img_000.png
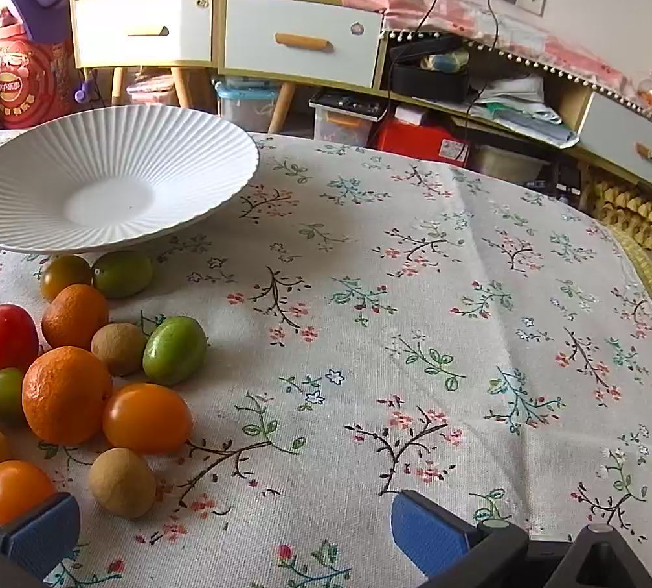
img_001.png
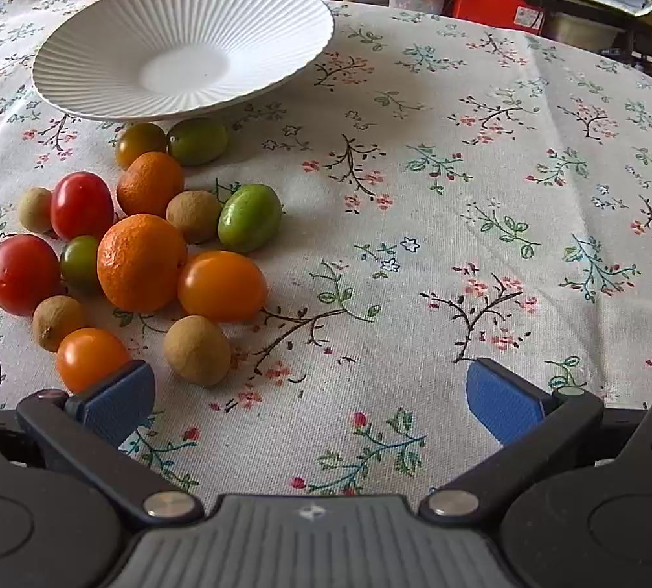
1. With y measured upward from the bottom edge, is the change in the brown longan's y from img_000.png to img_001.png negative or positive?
positive
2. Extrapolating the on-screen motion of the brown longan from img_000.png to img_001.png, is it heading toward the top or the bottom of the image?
the top
